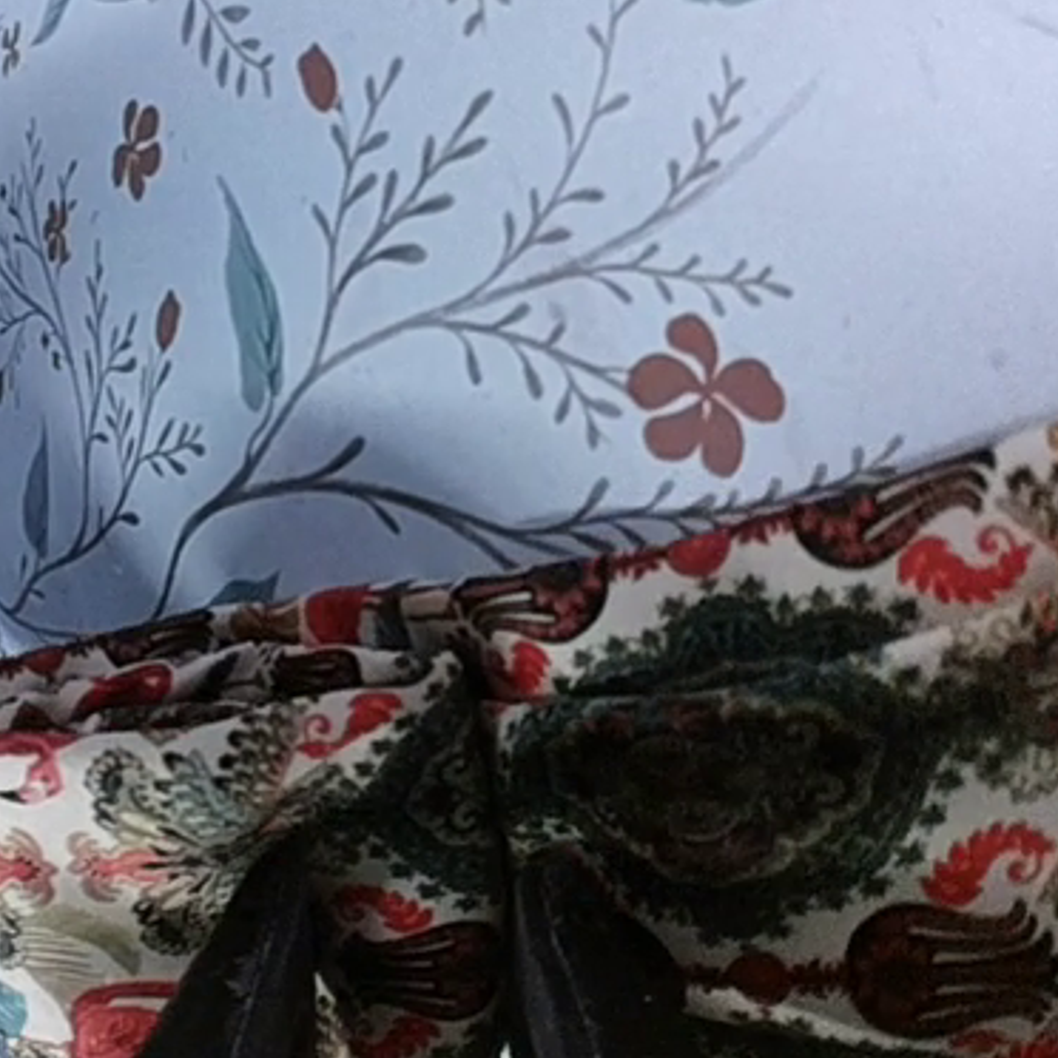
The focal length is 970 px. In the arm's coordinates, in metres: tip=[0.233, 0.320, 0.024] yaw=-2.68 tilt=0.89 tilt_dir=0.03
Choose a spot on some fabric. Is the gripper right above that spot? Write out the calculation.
Fabric: at (928, 757)
Going straight down, the gripper lands at: (504, 845)
Offset right in the image ~ 0.047 m
Offset up in the image ~ 0.027 m
Image right, in the arm's axes = (cos(yaw), sin(yaw)) = (cos(-2.68), sin(-2.68)) = (-0.895, -0.445)
Image up, in the arm's axes = (-sin(yaw), cos(yaw)) = (0.445, -0.895)
Move = offset right * image right + offset up * image up = 0.047 * (-0.895, -0.445) + 0.027 * (0.445, -0.895) = (-0.030, -0.045) m
New position = tip + move = (0.233, 0.320) + (-0.030, -0.045) = (0.203, 0.275) m
Length of the move = sqrt((-0.030)**2 + (-0.045)**2) = 0.054 m
Lined up (within 0.02 m)? 0.054 >= 0.02, so no
